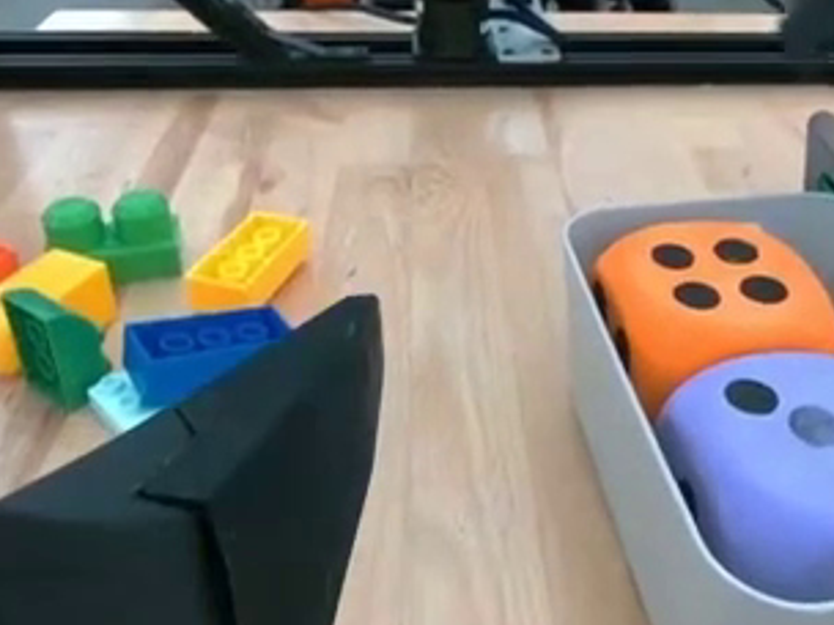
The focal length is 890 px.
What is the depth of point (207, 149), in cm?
58.0
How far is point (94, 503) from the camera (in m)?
0.059
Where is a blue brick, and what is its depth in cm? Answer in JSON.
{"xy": [179, 352], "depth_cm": 36.7}
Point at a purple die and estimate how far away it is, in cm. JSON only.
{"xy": [772, 434], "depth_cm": 25.8}
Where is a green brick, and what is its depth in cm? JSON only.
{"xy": [58, 341], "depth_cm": 35.4}
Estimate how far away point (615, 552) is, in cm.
31.9
